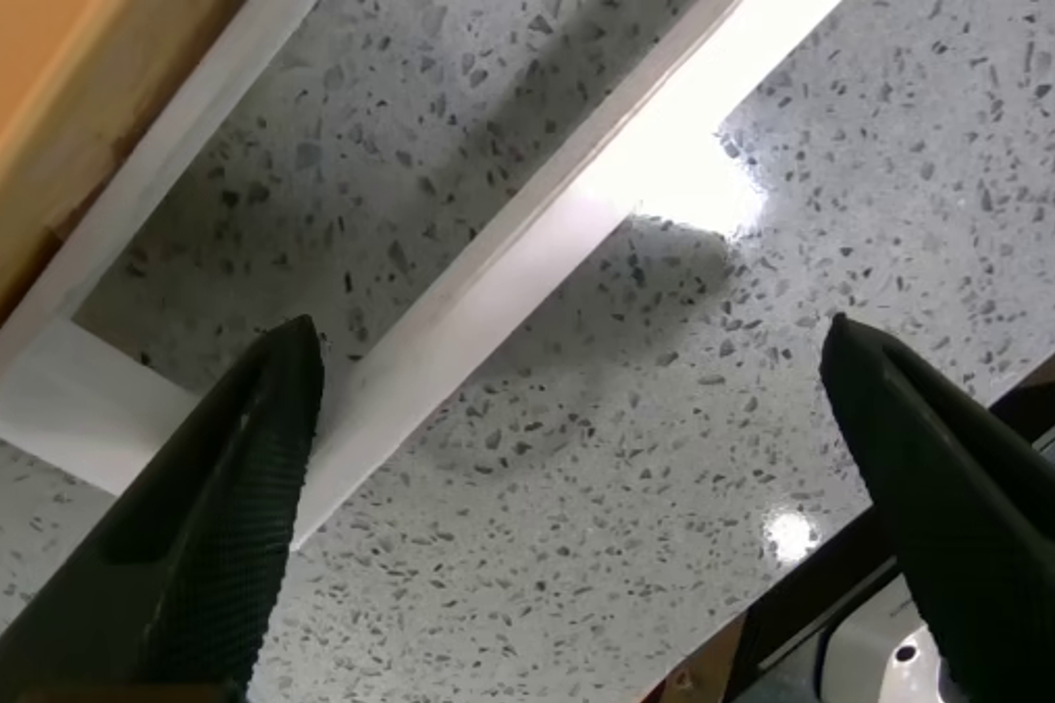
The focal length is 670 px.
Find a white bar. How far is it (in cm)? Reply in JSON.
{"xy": [82, 406], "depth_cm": 10.3}
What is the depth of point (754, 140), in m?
0.134
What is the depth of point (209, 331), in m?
0.135
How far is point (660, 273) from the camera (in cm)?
14.3
